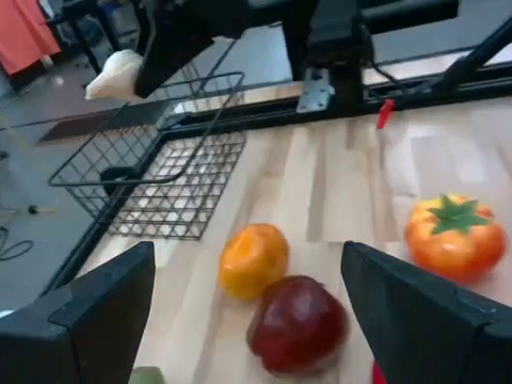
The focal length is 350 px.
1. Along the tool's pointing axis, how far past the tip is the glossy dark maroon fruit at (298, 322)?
12.0 centimeters.
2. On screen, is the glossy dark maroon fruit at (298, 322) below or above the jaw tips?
Below.
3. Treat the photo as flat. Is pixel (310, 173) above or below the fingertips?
Above.
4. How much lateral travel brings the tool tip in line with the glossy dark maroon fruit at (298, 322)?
5.1 centimeters to the right.
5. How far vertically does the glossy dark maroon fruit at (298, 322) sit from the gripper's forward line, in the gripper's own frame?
12.8 centimeters down.
